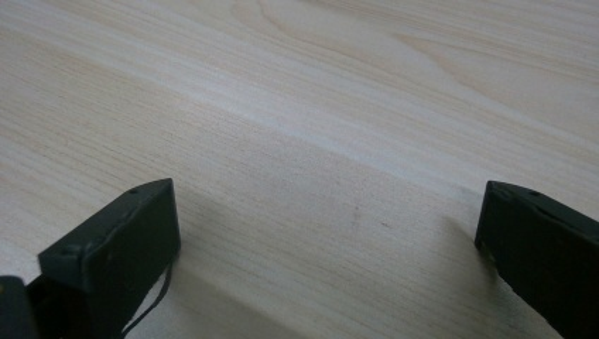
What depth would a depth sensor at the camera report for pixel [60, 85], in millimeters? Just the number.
144

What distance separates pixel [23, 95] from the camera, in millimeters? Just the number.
142

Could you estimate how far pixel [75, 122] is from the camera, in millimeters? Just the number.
134

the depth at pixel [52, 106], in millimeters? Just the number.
138

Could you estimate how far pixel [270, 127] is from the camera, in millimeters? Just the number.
132

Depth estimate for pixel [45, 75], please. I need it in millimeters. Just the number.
146

